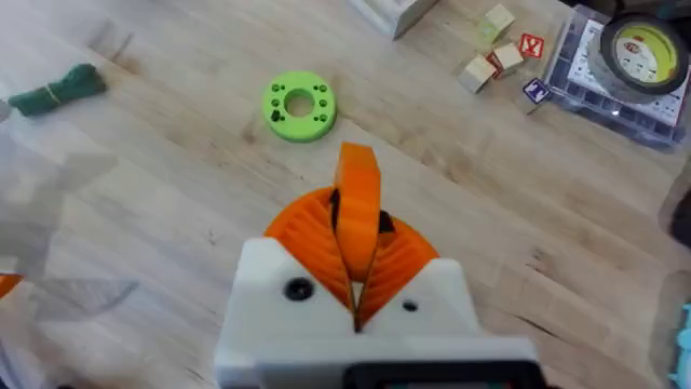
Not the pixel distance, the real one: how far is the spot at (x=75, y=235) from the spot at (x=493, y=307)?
484 millimeters

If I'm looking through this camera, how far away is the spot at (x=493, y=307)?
460 millimeters

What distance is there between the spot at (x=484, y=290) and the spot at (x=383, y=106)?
255 millimeters

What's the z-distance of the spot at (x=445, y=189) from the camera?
488 millimeters

